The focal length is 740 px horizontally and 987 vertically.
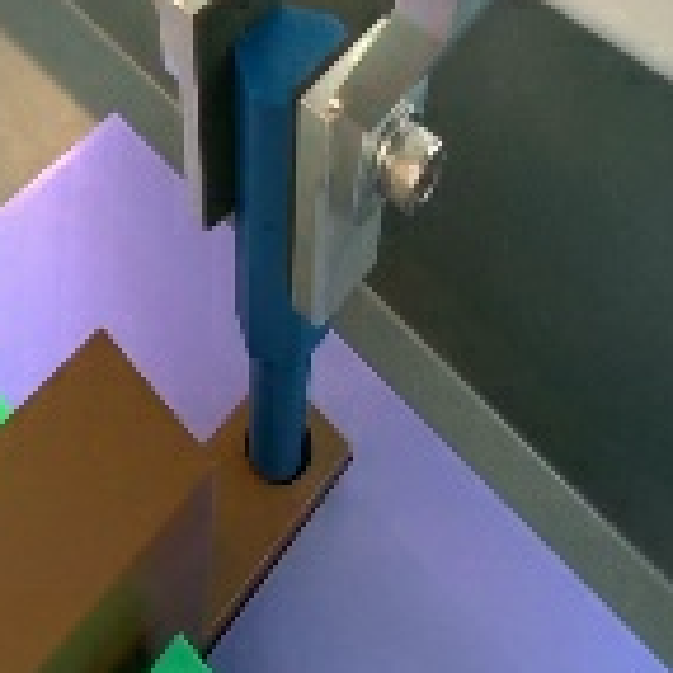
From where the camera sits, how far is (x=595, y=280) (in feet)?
0.882

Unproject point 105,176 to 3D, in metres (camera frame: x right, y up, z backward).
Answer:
(-0.081, 0.042, -0.252)

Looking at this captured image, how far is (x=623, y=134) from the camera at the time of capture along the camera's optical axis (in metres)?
0.251

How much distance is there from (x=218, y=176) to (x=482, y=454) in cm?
18.0

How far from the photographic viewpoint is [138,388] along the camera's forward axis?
128 millimetres

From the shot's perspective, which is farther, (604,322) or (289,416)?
(604,322)

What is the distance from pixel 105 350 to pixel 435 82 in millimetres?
184

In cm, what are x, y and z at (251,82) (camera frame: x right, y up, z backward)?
(-1.5, 3.2, -12.5)

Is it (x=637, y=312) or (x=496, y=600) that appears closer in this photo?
(x=496, y=600)

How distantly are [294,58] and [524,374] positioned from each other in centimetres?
18.9

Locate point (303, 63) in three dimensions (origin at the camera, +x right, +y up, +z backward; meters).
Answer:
(-0.006, 0.035, -0.128)

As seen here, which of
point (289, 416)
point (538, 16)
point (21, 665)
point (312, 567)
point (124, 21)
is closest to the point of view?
point (21, 665)

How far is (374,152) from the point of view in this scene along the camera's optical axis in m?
0.115

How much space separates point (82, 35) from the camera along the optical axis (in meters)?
0.360

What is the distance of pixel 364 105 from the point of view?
11.2cm

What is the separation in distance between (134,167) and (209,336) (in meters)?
0.061

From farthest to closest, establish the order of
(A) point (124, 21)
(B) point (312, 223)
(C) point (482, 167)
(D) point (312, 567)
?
(A) point (124, 21) → (C) point (482, 167) → (D) point (312, 567) → (B) point (312, 223)

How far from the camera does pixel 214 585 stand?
185 mm

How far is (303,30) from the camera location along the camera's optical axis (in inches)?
5.30

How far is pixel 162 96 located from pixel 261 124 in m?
0.244

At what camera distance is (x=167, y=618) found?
14.0 centimetres

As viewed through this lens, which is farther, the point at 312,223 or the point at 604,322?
the point at 604,322

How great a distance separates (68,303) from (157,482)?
0.401ft
